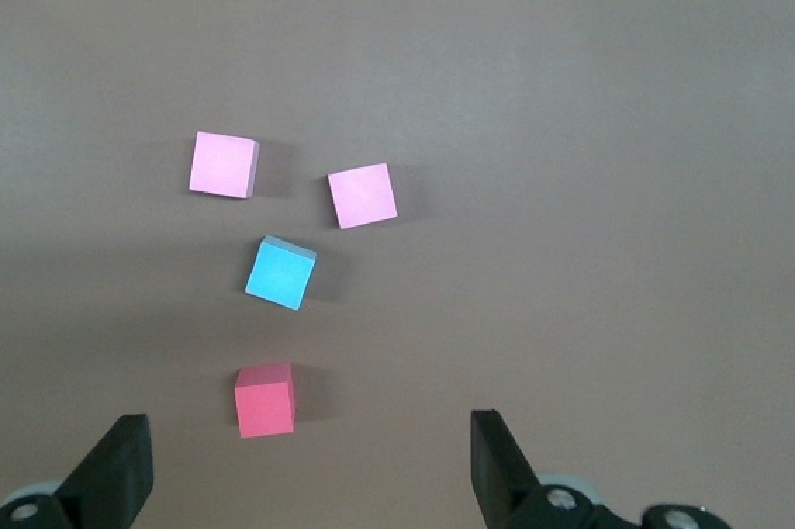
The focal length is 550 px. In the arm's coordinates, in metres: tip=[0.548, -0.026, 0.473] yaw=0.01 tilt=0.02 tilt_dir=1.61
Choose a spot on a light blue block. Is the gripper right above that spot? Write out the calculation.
Light blue block: pixel (279, 273)
Spot straight below the gripper: (335, 233)
Error right in the picture: about -0.059 m
Error up in the picture: about -0.036 m
Picture right, in the arm's axes = (cos(yaw), sin(yaw)) = (cos(0.01), sin(0.01)) = (1.000, 0.010)
Picture up, in the arm's axes = (-sin(yaw), cos(yaw)) = (-0.010, 1.000)
Move = error right * picture right + error up * picture up = -0.059 * (1.000, 0.010) + (-0.036) * (-0.010, 1.000) = (-0.059, -0.037) m
New position = tip + move = (0.548, -0.026) + (-0.059, -0.037) = (0.489, -0.063) m
Distance to move = sqrt((-0.059)^2 + (-0.037)^2) = 0.070 m
Lined up (within 0.02 m)? 0.070 >= 0.02, so no
